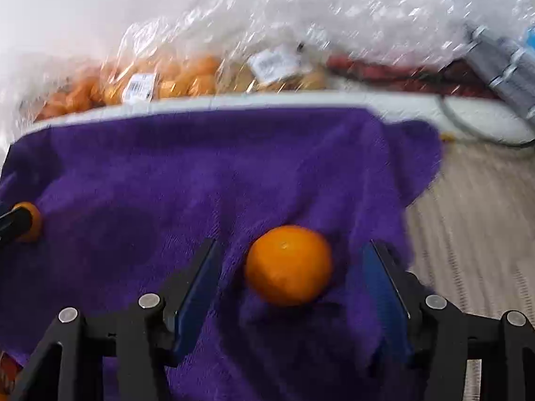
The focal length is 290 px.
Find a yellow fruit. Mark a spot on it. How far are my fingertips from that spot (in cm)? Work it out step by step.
Where the fingertips would meet: pixel (294, 250), depth ~ 12.9 cm
Yellow fruit: pixel (287, 265), depth ~ 11.9 cm
Forward = object depth - fingertip depth = 11.9 - 12.9 = -1.0 cm
Right of the fingertips ~ -0.3 cm
Down from the fingertips ~ 0.4 cm
Total distance = sqrt(forward**2 + right**2 + down**2) = sqrt((-1.0)**2 + (-0.3)**2 + 0.4**2) = 1.1 cm
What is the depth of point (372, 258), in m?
0.099
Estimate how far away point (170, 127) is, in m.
0.219
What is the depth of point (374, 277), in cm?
9.5
